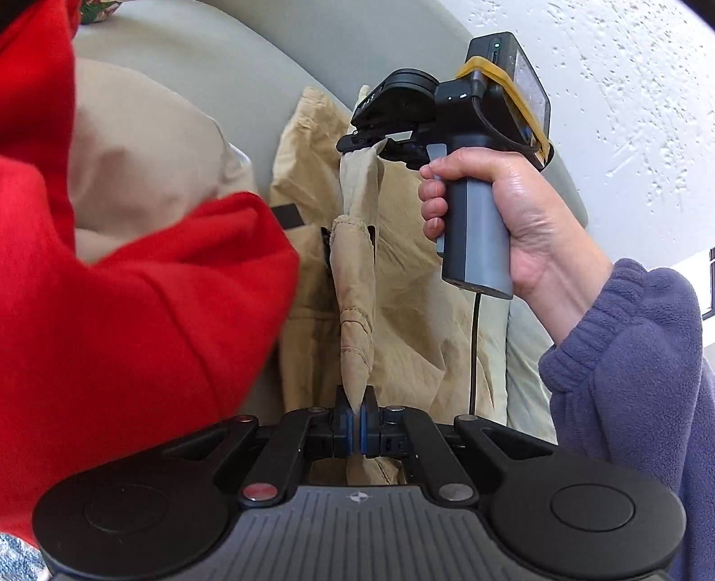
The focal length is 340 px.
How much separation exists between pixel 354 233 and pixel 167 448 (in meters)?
0.149

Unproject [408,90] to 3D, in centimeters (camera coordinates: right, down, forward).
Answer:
(3.6, -14.6, 21.0)

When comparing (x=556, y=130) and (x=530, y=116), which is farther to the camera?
(x=556, y=130)

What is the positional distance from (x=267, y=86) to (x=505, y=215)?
0.315 m

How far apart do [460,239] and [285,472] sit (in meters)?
0.178

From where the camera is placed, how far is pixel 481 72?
18.3cm

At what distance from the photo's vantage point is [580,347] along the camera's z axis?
0.155 m

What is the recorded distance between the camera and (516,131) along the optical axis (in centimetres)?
18.9

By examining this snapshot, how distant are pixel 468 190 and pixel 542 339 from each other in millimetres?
449

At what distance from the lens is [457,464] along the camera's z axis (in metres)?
0.066

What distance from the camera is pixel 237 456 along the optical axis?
0.073 meters

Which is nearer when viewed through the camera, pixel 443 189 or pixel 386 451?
pixel 386 451

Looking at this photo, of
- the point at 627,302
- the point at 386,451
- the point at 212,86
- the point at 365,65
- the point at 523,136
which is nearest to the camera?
the point at 386,451

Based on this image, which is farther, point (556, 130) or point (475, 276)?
point (556, 130)

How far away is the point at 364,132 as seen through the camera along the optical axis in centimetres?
26.4

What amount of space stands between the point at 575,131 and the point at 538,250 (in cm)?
65.3

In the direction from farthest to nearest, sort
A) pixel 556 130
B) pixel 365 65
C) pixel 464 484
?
pixel 556 130 > pixel 365 65 > pixel 464 484

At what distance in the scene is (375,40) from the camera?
1.484ft

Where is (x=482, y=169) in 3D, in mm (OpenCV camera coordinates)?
(80, -79, 197)

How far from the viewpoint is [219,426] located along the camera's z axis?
0.084m

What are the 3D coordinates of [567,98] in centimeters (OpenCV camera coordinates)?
(45.2, -42.7, 53.5)

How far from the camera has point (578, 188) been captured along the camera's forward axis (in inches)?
26.14

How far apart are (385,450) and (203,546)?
0.235ft
